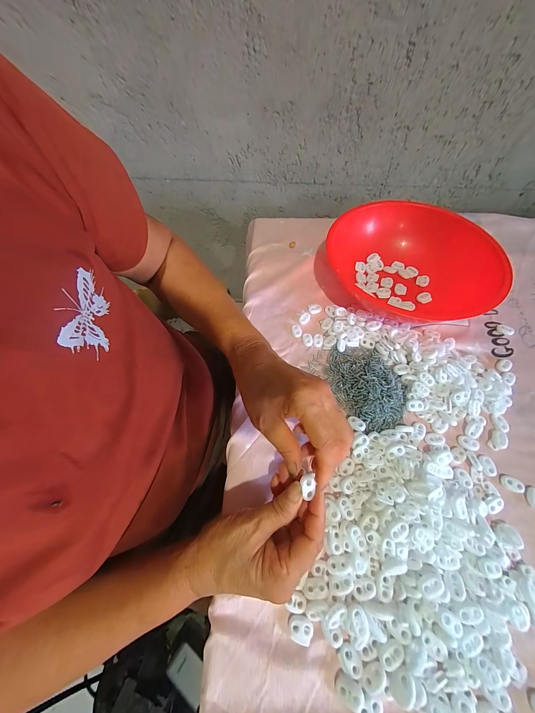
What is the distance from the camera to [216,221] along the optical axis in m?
0.80

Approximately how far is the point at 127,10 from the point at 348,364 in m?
0.74

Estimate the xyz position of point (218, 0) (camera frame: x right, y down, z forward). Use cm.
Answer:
(-8.6, -62.7, 44.3)

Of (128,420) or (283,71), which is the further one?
(283,71)

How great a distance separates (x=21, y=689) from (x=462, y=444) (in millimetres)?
469

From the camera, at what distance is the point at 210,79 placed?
1.708 feet

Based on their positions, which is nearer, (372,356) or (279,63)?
(372,356)

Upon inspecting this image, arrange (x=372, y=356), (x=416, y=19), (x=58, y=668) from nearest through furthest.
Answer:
1. (x=58, y=668)
2. (x=372, y=356)
3. (x=416, y=19)

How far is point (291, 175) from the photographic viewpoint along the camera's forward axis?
2.215 ft

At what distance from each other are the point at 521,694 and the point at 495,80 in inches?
36.10

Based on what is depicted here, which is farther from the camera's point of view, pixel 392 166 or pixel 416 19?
pixel 392 166

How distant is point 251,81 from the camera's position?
20.62 inches

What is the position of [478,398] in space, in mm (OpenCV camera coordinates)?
(271, 54, 322)

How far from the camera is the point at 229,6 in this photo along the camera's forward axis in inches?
17.58

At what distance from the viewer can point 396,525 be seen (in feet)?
0.81

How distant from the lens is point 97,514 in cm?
20.3

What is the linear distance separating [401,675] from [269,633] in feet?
0.37

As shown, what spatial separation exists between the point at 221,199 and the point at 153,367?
2.273ft

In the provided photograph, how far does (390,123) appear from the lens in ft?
1.87

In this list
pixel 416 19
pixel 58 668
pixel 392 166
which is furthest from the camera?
pixel 392 166

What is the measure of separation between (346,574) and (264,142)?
2.712 ft

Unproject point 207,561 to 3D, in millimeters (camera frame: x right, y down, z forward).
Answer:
(-50, 171, 209)

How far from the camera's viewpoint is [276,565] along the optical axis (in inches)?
7.91
